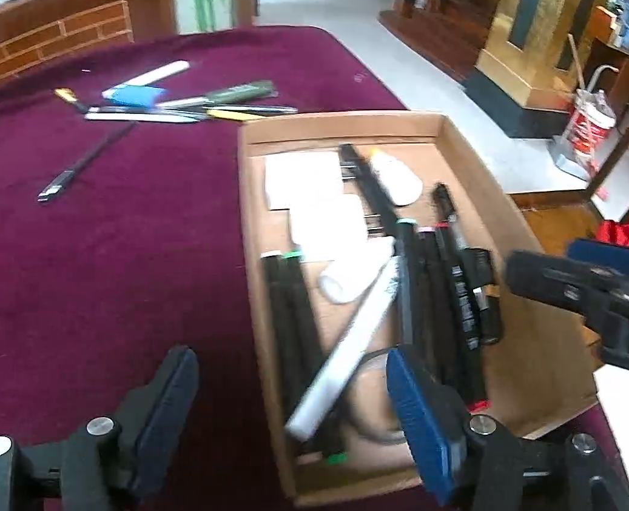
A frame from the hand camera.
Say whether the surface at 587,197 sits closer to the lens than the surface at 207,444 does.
no
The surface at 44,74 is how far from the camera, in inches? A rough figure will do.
approx. 16 inches
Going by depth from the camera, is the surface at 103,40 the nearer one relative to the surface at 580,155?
yes
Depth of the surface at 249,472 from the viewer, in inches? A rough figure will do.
approx. 7 inches
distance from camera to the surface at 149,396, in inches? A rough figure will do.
approx. 3 inches
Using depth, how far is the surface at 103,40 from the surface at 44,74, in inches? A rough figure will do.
approx. 25 inches
